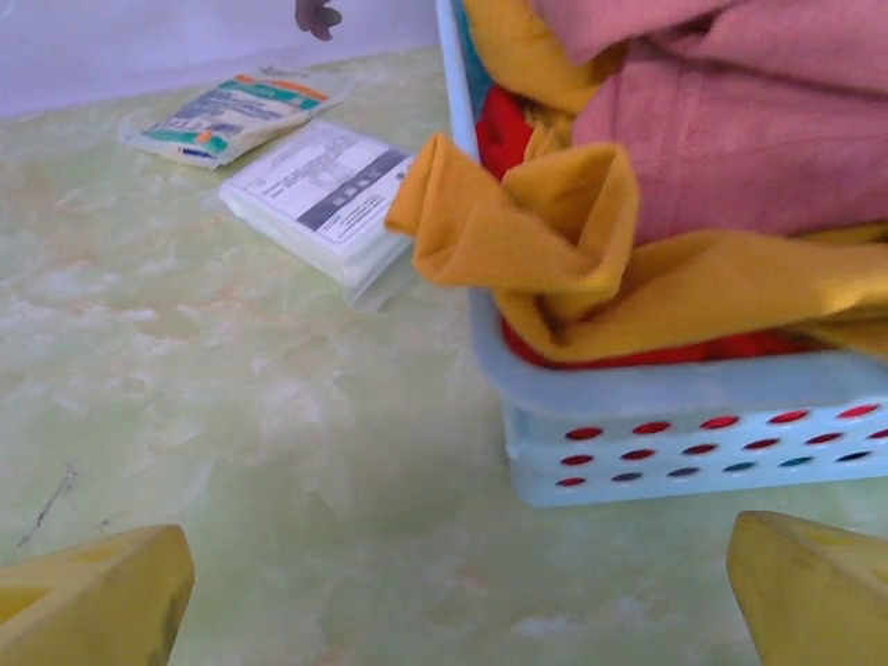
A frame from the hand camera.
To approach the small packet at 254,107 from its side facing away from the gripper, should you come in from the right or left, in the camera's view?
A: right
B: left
B: left
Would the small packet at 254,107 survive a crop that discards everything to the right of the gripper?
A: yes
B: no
A: yes
